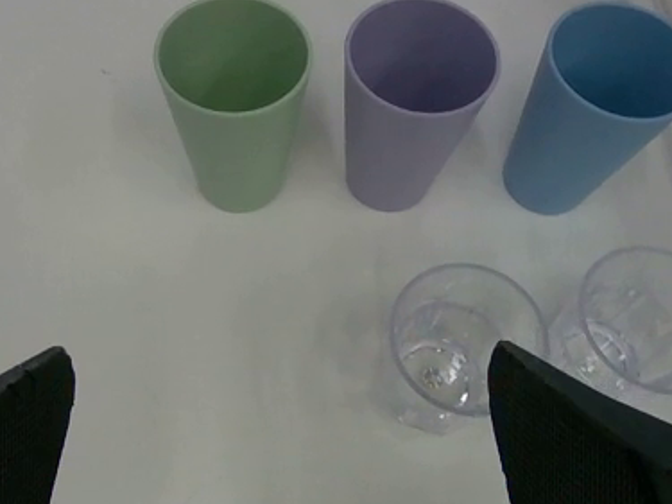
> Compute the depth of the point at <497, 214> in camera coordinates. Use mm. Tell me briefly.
505 millimeters.
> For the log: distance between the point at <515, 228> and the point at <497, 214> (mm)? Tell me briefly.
Around 16 millimeters.
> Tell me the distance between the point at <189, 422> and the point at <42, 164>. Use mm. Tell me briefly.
Estimated: 218 millimeters.
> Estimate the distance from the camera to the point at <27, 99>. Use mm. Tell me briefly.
Maybe 514 millimeters.
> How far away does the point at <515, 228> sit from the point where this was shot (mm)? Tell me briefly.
Around 501 millimeters.
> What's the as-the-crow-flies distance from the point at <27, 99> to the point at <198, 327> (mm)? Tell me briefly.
Approximately 227 millimeters.
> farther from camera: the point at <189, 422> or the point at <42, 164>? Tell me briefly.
The farther one is the point at <42, 164>.
